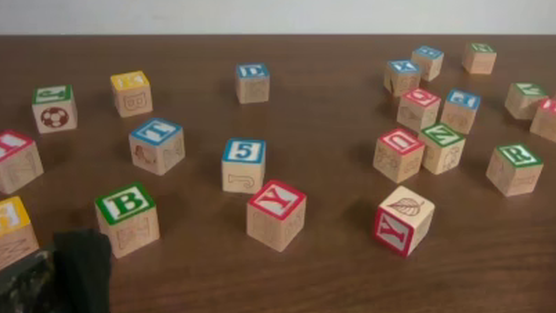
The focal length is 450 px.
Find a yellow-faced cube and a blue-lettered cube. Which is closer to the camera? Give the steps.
Yellow-faced cube: at (132, 90), depth ≈ 41.9 cm
Blue-lettered cube: at (156, 139), depth ≈ 35.3 cm
Compare the depths: 35.3 < 41.9
Answer: blue-lettered cube
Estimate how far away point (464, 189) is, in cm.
38.3
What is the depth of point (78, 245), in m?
0.083
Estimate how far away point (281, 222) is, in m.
0.294
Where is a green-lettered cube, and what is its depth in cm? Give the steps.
Pixel: (126, 208)
Edges: (117, 191), (140, 246)
Apparent span = √((140 − 117)² + (246 − 191)²) = 60 px
Actual span ≈ 3.9 cm
Depth = focal length × actual span / apparent span = 450 × 3.9 / 60 = 29.2 cm
